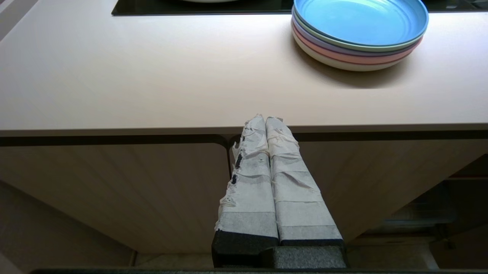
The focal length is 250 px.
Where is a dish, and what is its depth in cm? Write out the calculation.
Position in the image: (376, 23)
Edge pixels: (305, 23), (427, 23)
Apparent size = 427 - 305 = 122 px
Physical size: about 17.9 cm
Distance = focal length * physical size / apparent size = 250 * 17.9 / 122 = 36.7 cm
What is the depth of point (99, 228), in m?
0.710
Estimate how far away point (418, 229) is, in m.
0.977
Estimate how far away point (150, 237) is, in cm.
80.5
